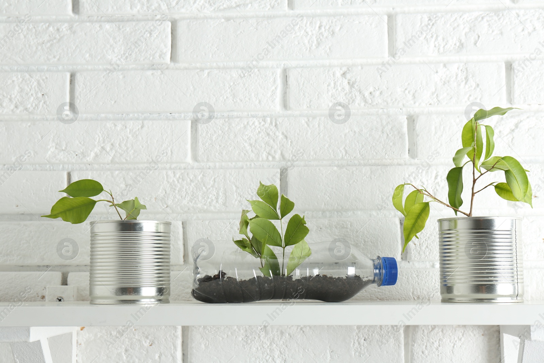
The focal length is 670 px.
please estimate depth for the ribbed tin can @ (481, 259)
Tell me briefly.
About 69.5 centimetres.
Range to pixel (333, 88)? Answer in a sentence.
I'd say 83.3 centimetres.
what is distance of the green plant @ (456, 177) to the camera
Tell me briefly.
Estimated at 70.9 centimetres.
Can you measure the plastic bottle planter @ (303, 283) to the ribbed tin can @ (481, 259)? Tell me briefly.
18.7 centimetres or so.
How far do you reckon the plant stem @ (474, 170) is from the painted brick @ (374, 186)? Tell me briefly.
roughly 13.2 centimetres
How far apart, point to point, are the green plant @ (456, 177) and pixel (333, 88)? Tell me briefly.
Around 20.5 centimetres, point to point.
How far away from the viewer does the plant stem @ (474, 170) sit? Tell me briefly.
Approximately 72.3 centimetres.
